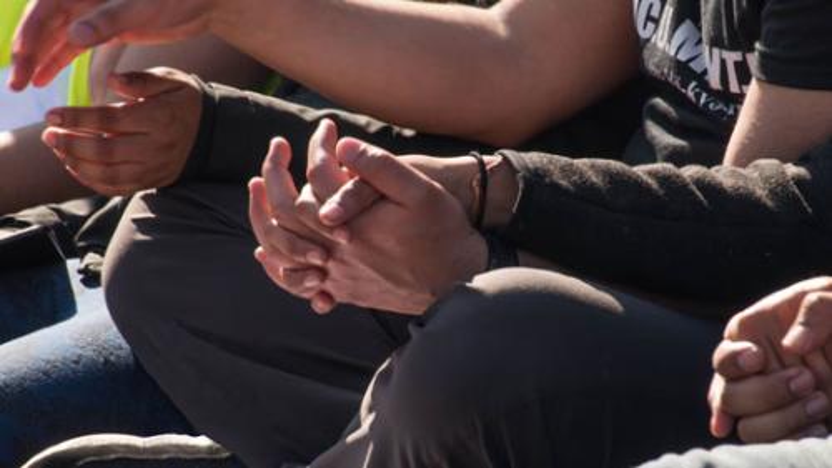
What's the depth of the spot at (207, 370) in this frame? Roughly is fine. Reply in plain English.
The estimated depth of the spot at (207, 370) from the camera is 233 centimeters.
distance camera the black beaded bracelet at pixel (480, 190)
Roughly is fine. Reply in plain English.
The range from the camera to the black beaded bracelet at pixel (480, 190) is 207 centimeters.
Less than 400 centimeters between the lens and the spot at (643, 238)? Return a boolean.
true
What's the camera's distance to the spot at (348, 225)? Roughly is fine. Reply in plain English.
In camera coordinates, the spot at (348, 225) has a depth of 198 centimeters.
